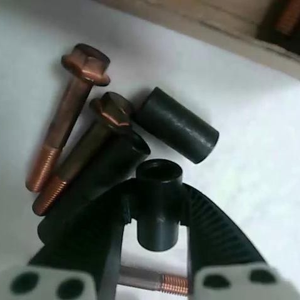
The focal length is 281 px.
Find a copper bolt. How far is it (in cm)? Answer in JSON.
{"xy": [289, 16], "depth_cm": 10.7}
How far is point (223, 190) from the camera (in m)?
0.142
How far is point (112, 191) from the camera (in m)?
0.120
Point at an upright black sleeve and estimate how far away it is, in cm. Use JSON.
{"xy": [158, 204], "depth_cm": 11.4}
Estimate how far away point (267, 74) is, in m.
0.122
